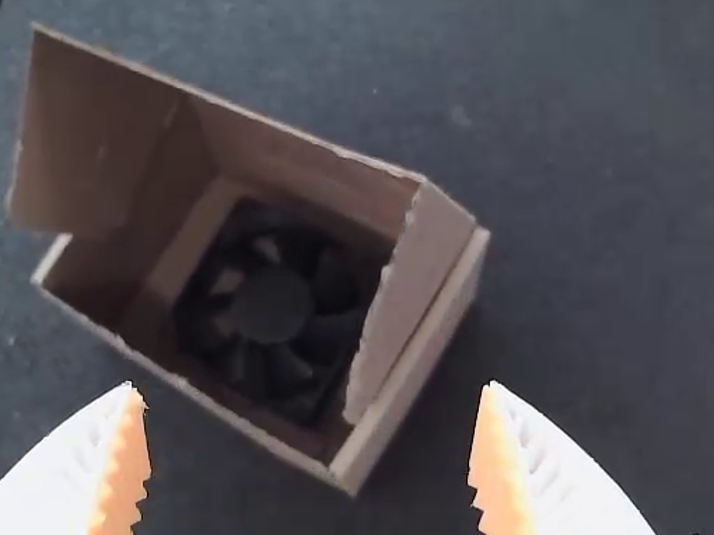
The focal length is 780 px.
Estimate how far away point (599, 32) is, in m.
0.469
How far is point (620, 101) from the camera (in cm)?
44.7
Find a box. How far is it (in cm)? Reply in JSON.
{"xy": [136, 163], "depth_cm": 37.3}
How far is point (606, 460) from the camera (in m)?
0.370
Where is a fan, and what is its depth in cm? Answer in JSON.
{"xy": [272, 306], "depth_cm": 39.3}
